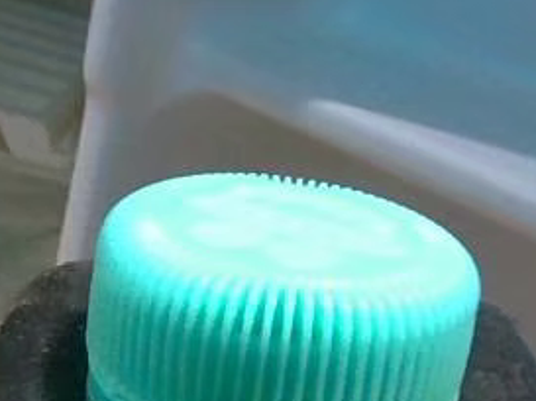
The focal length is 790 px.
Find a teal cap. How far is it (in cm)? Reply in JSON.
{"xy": [281, 325], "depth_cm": 5.8}
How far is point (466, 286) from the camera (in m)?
0.065
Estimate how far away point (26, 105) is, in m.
0.465
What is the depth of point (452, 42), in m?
0.215
